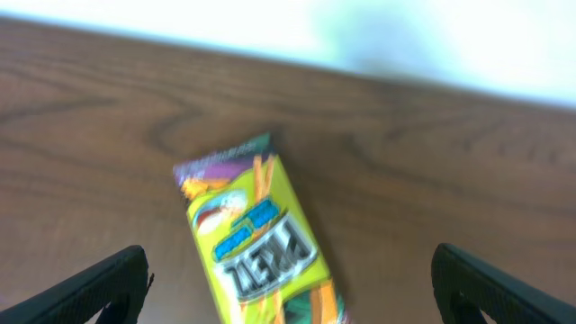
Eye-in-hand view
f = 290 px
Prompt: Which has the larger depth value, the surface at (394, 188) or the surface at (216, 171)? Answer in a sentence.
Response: It's the surface at (394, 188).

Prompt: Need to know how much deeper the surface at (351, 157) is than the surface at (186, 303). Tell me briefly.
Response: Just about 0.047 m.

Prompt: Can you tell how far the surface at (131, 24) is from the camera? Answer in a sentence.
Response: It's roughly 0.277 m from the lens.

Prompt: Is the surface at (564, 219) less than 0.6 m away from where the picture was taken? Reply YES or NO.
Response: YES

